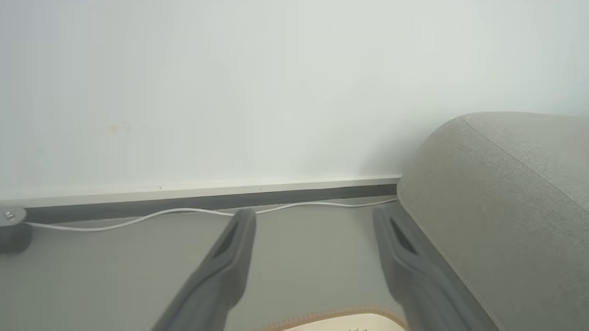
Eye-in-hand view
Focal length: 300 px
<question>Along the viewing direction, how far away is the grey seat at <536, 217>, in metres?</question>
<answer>Close to 0.390 m.</answer>
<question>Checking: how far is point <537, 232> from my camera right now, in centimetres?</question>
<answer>The depth is 38.4 cm.</answer>
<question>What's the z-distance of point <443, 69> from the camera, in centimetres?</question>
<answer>Maybe 65.6 cm.</answer>
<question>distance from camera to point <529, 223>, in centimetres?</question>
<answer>That's 39.7 cm.</answer>
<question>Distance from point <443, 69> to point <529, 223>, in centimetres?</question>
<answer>Roughly 39.7 cm in a straight line.</answer>
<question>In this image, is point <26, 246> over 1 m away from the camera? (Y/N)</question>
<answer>N</answer>
